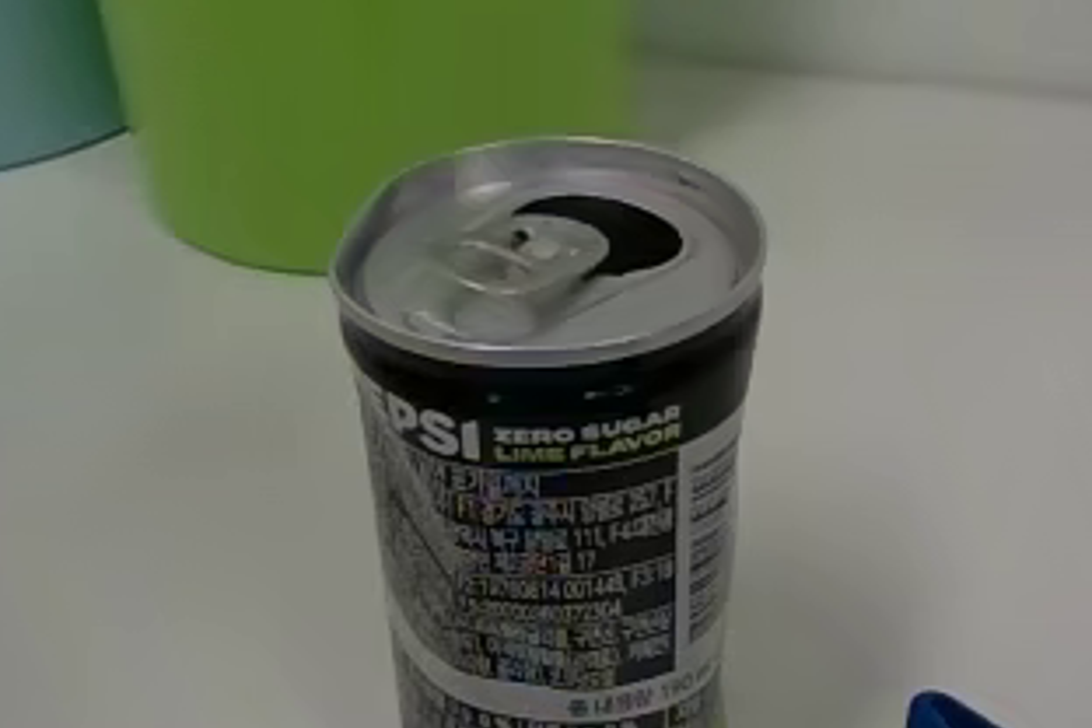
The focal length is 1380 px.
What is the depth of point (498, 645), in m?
0.171
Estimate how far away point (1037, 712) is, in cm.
22.4
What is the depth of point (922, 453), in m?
0.282
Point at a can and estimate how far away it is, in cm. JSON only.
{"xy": [547, 393], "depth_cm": 14.8}
